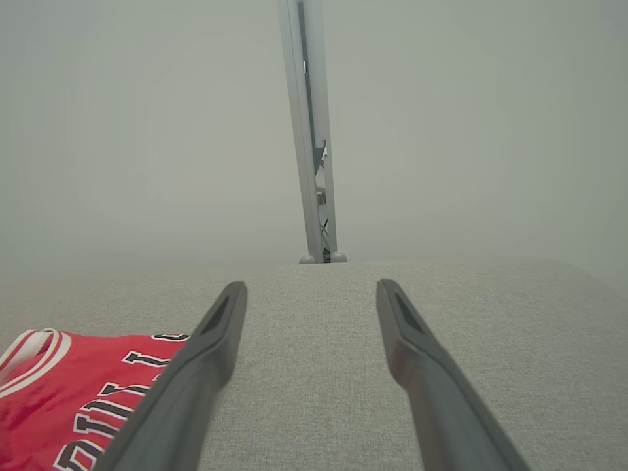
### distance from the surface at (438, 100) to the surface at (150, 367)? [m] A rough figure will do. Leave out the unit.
0.65

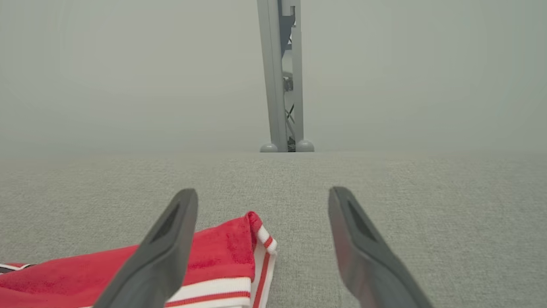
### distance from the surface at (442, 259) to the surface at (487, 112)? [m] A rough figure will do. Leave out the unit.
0.52

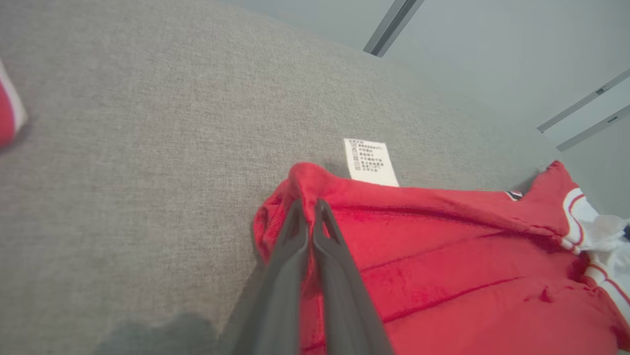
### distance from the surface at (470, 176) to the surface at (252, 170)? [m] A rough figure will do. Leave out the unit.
0.21

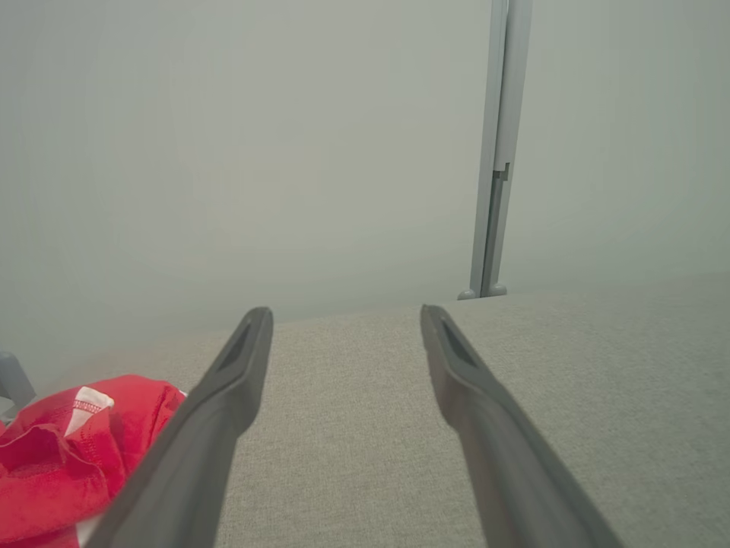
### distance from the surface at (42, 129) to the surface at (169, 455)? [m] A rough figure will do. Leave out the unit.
0.74

